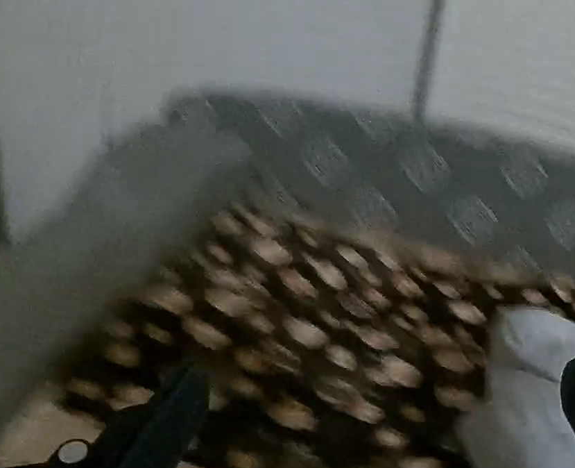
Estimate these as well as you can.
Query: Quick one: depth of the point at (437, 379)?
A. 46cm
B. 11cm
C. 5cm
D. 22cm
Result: A
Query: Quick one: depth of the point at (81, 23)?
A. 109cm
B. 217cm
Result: A
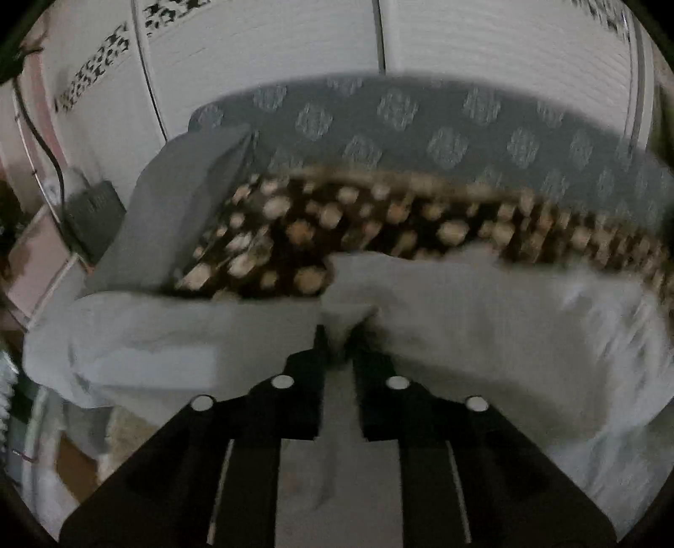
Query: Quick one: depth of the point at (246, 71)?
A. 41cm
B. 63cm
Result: B
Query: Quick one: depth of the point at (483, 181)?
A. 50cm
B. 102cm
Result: A
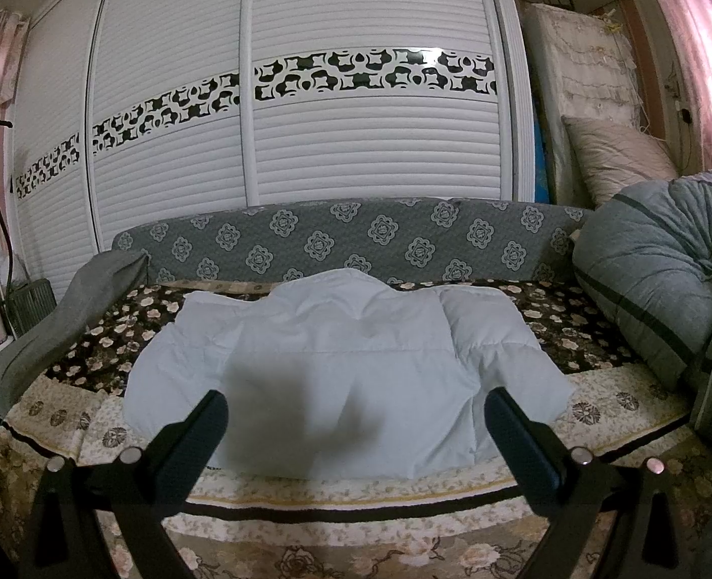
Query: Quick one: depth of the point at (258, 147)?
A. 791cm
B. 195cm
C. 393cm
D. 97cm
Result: D
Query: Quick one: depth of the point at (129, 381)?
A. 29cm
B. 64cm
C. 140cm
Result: A
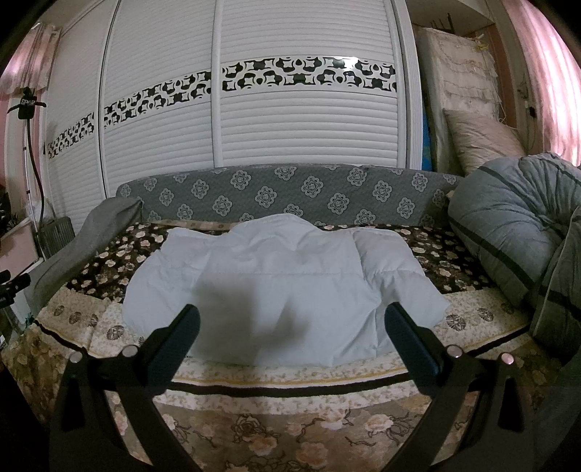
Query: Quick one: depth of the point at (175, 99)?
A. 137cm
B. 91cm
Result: B
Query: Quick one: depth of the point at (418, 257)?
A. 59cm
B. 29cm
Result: A
